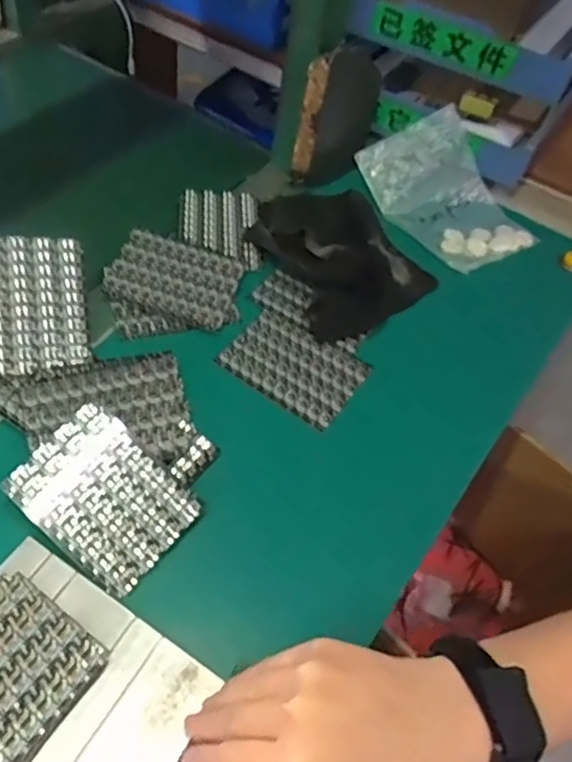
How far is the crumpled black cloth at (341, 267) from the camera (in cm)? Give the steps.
Opposite edges: (278, 196), (370, 332)
True span ≈ 15.9 cm
Apparent span = √((370 − 278)² + (332 − 196)²) = 164 px
Focal length ≈ 630 px
Depth = focal length × true span ÷ apparent span = 630 × 15.9 ÷ 164 = 61.1 cm
